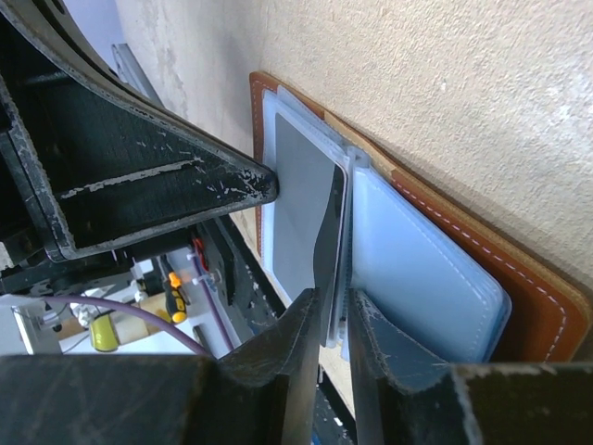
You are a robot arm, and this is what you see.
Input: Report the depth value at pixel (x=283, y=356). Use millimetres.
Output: 81 millimetres.
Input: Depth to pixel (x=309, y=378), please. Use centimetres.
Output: 9.6 centimetres.
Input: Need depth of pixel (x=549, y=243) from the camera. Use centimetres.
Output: 7.7 centimetres.
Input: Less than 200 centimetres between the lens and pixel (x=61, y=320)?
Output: Yep.
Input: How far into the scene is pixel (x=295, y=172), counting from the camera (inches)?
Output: 6.3 inches.
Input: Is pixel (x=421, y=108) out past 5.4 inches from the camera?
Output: Nope.
